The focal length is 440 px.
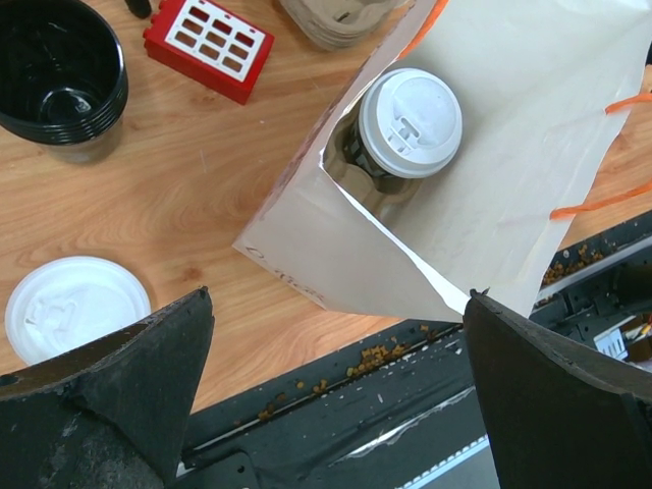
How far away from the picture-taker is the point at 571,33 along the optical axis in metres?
0.274

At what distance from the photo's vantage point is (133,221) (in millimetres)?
388

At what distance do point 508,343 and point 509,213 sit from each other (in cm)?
15.3

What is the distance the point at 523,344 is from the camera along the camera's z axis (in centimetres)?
10.0

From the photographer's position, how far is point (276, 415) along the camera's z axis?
413 mm

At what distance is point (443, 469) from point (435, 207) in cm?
28.5

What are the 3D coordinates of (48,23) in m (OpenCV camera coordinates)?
(-0.183, -0.145, 0.295)

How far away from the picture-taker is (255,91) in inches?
17.26

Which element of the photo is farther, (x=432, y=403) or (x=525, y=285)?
(x=432, y=403)

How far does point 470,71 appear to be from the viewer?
353 mm

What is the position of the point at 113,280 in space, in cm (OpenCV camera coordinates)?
(-16.6, 2.8, 34.8)

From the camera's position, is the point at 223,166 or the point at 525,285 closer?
the point at 525,285

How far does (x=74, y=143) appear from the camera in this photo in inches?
11.63

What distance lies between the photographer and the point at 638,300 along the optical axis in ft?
1.721

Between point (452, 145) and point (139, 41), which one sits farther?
point (139, 41)

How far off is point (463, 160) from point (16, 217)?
1.200 feet

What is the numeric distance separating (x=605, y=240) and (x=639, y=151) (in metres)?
0.152

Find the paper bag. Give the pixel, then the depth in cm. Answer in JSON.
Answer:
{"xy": [513, 153], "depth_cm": 28.8}
